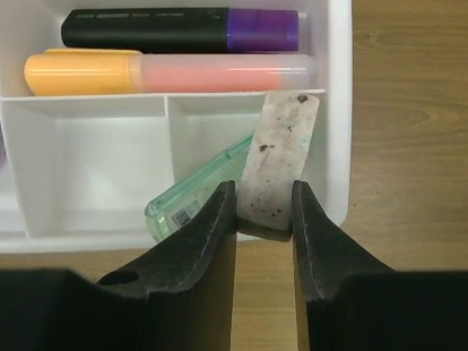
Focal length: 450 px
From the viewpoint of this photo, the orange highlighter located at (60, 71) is 7 in away.
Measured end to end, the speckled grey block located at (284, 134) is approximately 2 in.
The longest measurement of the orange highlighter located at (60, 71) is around 4 in.
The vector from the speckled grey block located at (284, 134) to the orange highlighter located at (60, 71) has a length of 4 in.
